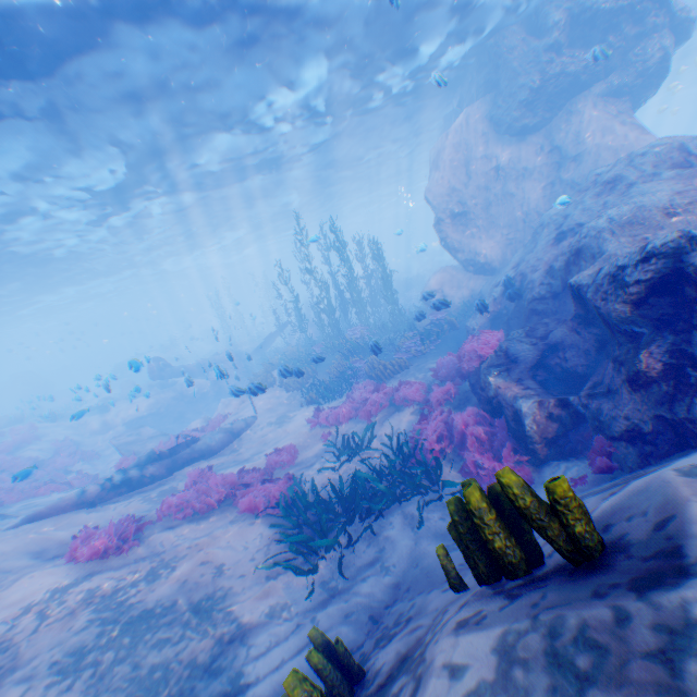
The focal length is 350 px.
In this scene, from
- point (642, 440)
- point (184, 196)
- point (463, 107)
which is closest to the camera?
point (642, 440)

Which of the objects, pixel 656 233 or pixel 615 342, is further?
pixel 656 233

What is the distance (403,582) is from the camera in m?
5.55

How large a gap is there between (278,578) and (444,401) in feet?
18.8

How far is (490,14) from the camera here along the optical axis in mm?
14180

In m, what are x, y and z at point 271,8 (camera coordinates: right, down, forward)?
(-2.26, -10.03, 10.27)

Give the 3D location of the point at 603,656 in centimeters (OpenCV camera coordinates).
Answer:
(100, 120, 136)

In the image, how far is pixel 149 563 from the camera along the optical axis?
23.6 feet

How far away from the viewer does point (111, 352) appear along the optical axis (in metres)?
59.4

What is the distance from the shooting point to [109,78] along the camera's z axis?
10875mm

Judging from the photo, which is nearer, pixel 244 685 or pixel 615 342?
pixel 244 685

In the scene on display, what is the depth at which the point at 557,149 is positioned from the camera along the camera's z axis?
15.4 m

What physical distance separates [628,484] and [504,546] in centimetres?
194

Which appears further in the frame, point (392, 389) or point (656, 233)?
point (392, 389)

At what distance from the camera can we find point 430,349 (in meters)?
14.4

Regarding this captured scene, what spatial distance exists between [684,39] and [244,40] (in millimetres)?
17284

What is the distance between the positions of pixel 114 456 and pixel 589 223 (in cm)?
2360

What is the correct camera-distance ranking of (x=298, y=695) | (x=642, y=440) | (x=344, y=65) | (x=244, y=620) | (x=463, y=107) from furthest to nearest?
(x=463, y=107) → (x=344, y=65) → (x=244, y=620) → (x=642, y=440) → (x=298, y=695)

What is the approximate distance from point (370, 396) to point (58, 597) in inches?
332

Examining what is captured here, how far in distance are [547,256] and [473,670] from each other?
38.7 feet

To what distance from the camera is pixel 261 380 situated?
1920cm

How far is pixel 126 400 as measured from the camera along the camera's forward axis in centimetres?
2808

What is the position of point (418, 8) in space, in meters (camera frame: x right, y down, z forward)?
(2.49, -12.08, 12.38)
